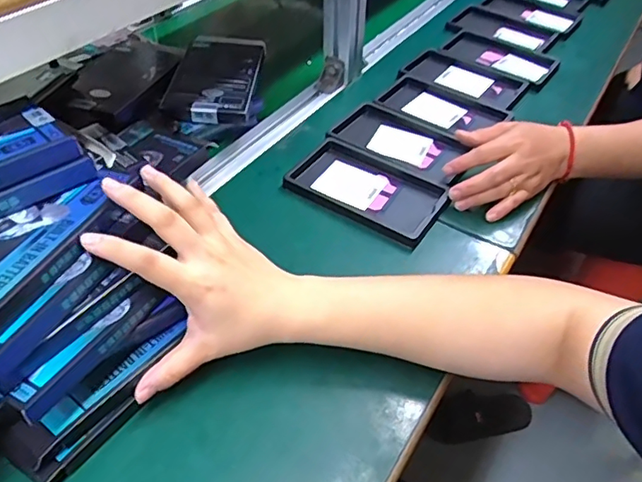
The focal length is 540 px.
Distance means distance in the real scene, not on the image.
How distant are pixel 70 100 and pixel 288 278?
352 mm

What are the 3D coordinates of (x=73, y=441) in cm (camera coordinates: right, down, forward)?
(-16.6, 13.4, 36.6)

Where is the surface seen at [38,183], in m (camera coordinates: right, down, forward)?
(-0.195, -0.040, 0.378)

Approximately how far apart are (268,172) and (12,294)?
1.071 ft

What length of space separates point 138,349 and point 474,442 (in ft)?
2.933

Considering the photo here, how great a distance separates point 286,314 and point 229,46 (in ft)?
1.447

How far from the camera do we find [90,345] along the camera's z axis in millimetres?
359

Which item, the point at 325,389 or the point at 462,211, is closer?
the point at 325,389

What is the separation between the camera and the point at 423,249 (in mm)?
524

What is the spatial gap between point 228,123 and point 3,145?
0.267 metres

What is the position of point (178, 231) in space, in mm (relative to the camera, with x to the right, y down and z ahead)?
(-100, -7, 384)

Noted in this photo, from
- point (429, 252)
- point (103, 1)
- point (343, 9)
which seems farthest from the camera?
point (343, 9)

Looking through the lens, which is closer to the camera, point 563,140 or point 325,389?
point 325,389

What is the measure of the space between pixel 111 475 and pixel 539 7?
0.945m

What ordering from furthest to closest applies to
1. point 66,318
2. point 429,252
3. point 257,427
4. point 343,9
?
point 343,9, point 429,252, point 257,427, point 66,318

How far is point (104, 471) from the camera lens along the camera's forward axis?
36.8 centimetres

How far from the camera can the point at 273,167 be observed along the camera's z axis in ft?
2.006

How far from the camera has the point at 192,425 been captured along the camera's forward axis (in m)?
0.386

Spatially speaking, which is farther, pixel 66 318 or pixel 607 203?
pixel 607 203

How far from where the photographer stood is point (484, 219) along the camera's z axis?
55.4 cm

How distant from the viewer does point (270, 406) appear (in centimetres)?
39.2

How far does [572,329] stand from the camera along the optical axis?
1.239ft

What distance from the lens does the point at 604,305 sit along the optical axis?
1.265 feet
